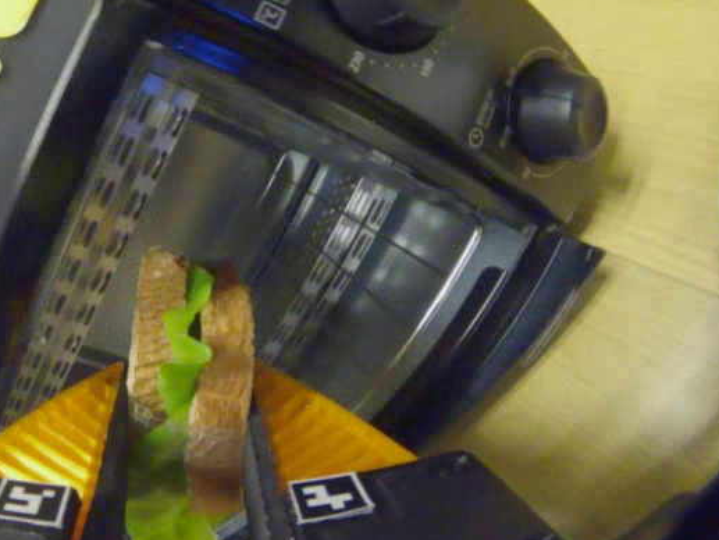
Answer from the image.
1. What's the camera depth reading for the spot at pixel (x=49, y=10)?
around 312 millimeters
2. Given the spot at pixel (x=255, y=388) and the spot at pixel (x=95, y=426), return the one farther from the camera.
the spot at pixel (x=255, y=388)
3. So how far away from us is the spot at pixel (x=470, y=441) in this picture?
around 185 millimeters
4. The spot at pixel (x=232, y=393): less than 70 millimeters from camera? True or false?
false
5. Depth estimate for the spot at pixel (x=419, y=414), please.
around 187 millimeters
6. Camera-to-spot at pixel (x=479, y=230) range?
around 177 millimeters
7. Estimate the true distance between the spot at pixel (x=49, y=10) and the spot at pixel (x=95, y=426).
around 496 millimeters
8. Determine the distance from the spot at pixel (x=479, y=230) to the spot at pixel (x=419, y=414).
around 88 millimeters
